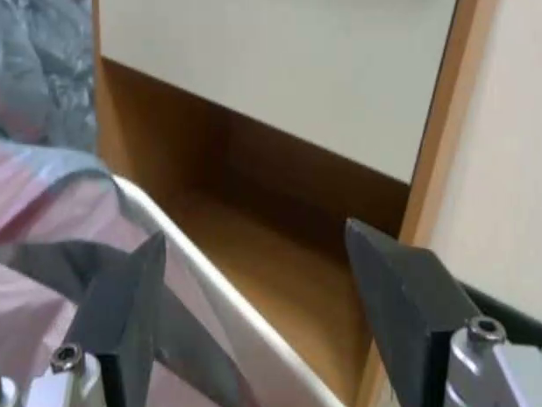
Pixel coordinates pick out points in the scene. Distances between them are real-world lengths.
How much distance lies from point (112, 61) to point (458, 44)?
0.382m

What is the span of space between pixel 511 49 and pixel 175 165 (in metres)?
0.499

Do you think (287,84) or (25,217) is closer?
(25,217)

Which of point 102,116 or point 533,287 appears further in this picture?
point 533,287

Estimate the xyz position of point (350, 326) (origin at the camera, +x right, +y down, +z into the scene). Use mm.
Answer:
(102, 121, 568)

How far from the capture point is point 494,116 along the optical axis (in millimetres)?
638

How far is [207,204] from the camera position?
2.356 feet

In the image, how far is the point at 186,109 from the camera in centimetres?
68.5

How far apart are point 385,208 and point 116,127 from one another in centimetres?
44.1

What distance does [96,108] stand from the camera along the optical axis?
20.39 inches

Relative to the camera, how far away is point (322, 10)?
0.363m

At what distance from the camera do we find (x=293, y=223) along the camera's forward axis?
28.58 inches

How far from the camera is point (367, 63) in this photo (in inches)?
14.18

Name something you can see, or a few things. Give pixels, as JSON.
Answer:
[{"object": "can", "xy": [260, 354]}]

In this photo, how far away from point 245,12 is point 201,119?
0.354 meters

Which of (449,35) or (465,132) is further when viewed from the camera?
(465,132)

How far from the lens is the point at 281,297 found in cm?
58.3

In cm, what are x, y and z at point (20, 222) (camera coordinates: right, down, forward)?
(-8.6, 0.5, 13.8)
